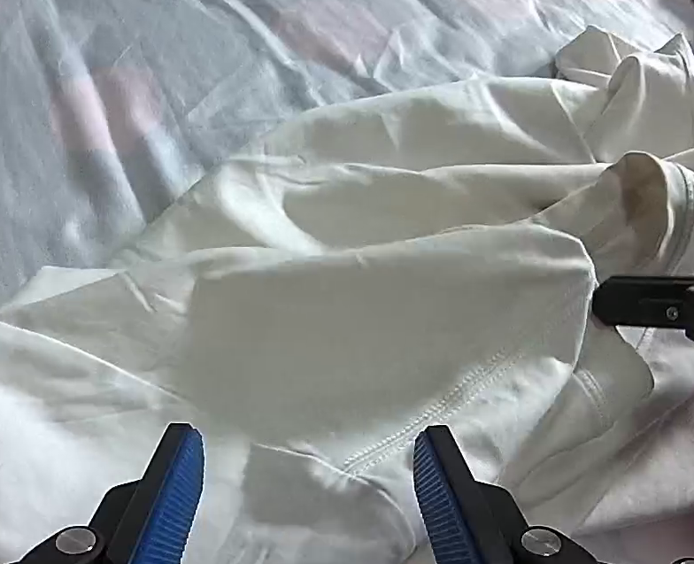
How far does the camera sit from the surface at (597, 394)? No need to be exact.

The camera's distance to the surface at (597, 394) comes out to 8 inches.

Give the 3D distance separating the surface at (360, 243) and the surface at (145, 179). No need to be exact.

The surface at (360, 243) and the surface at (145, 179) are 4 inches apart.

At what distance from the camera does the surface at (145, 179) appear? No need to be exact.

The depth of the surface at (145, 179) is 10 inches.

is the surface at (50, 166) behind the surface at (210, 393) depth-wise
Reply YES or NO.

YES.

